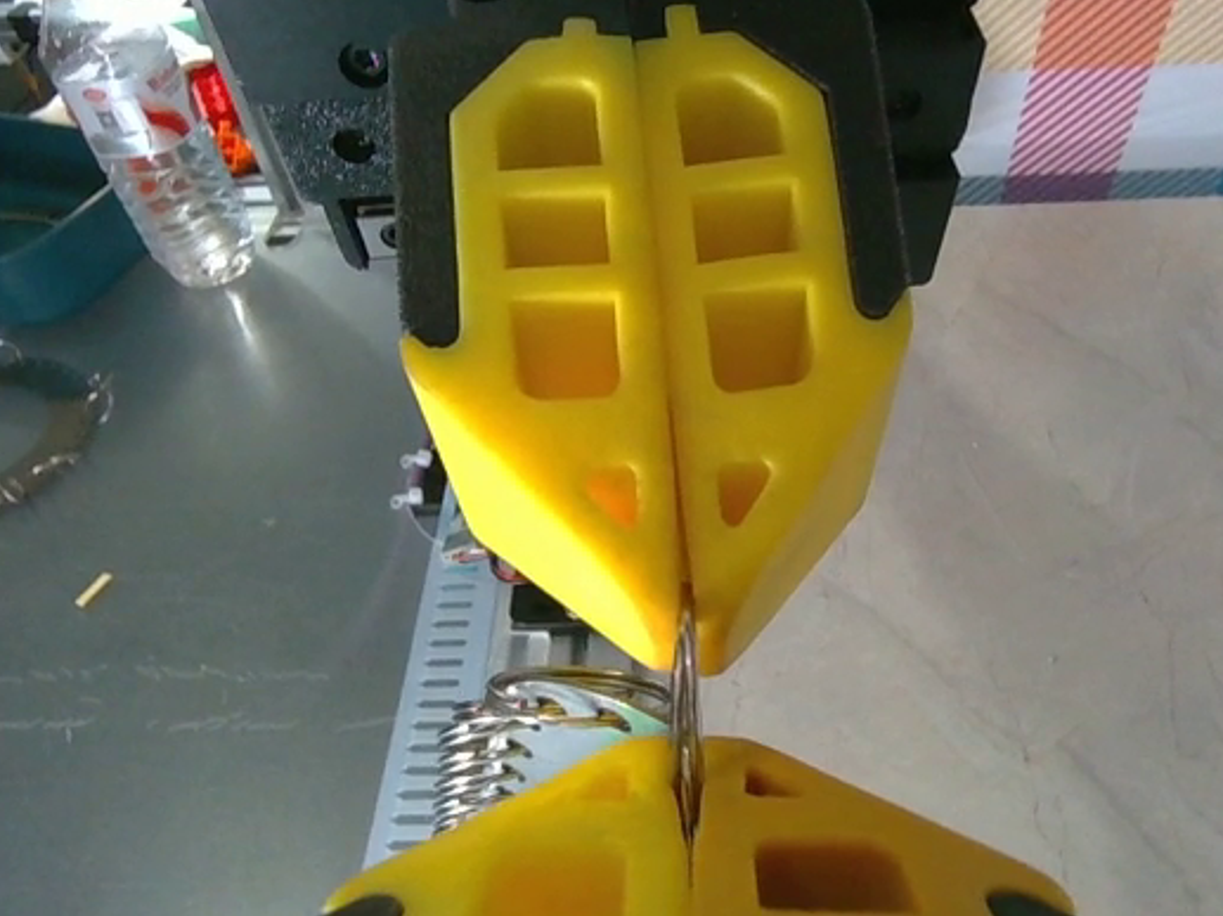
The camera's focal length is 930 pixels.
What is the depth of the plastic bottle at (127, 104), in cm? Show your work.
True span: about 6.9 cm
Edge pixels: (83, 130), (181, 73)
Span in pixels = sqrt((181 - 83)^2 + (130 - 73)^2) = 113 px
Depth = focal length * true span / span in pixels = 930 * 6.9 / 113 = 56.8 cm
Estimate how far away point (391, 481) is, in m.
0.534
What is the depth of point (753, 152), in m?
0.102
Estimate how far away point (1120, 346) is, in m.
0.583
